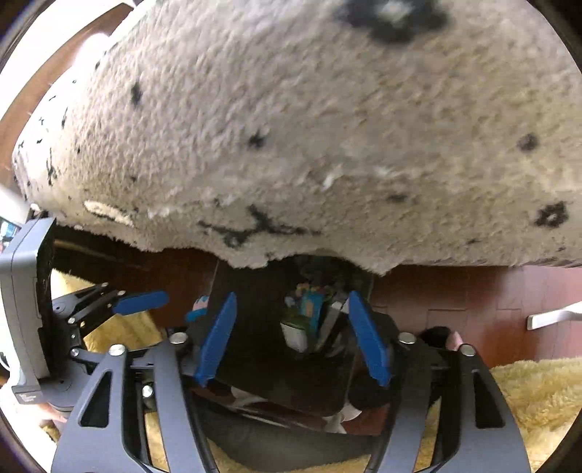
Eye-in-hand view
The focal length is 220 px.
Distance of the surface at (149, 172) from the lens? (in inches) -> 4.4 inches
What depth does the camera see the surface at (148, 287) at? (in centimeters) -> 63.1 centimeters
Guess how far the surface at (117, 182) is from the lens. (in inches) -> 4.9 inches
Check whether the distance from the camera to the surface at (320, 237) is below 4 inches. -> Nope
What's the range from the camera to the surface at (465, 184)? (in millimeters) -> 66 millimeters
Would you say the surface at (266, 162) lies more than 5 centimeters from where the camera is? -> Yep
